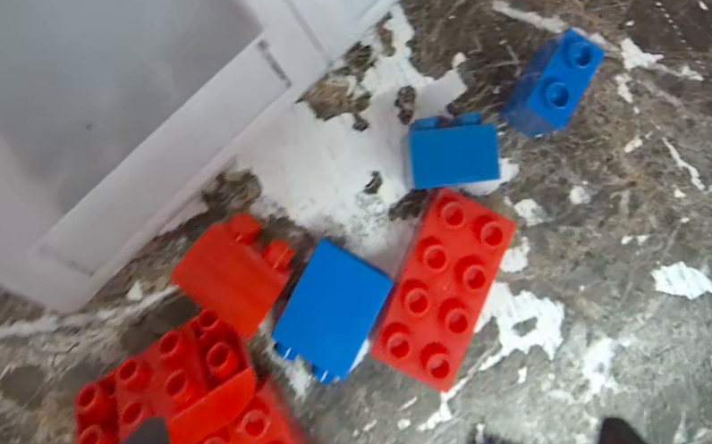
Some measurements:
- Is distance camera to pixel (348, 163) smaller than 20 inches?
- Yep.
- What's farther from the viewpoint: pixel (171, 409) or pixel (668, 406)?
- Pixel (668, 406) lies farther out.
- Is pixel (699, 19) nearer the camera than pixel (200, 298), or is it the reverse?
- Pixel (200, 298) is the nearer one.
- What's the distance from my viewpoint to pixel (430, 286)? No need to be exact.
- 9 inches.
